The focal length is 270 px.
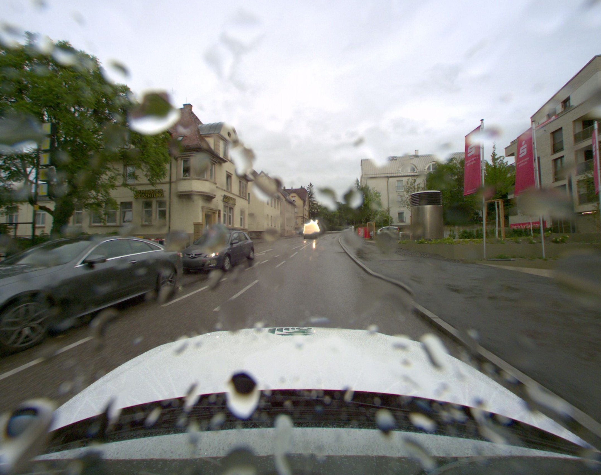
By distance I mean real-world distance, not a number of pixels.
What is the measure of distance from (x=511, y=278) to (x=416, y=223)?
31.0 feet

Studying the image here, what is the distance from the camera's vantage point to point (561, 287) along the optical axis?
692 centimetres

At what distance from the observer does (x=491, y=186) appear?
1486 centimetres

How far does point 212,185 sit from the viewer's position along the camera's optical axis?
2241 centimetres

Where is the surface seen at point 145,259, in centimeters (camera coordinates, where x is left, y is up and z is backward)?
(329, -46, -556)

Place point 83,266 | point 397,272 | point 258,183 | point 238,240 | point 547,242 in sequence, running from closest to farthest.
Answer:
point 83,266
point 397,272
point 238,240
point 547,242
point 258,183

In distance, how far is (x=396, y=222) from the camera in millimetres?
49357

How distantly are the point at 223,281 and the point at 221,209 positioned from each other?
19126 mm

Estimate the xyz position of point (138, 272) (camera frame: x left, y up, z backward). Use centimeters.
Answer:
(324, -68, -524)

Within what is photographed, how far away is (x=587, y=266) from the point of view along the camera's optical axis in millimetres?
11640

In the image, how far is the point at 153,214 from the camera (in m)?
22.3

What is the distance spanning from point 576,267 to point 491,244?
2.88 meters

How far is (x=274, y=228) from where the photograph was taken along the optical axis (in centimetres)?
4430

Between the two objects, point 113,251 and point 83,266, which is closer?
point 83,266

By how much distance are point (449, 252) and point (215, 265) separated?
1057cm

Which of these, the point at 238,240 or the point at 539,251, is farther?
the point at 539,251

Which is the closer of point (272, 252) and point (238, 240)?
point (238, 240)

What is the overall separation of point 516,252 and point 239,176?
2475 cm

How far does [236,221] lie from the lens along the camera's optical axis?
28.9m

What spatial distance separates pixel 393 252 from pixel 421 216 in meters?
3.71

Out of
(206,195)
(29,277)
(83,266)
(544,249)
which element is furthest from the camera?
(206,195)

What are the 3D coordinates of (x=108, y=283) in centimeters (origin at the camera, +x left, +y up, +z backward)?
(331, -77, -450)

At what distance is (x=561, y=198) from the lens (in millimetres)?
29081
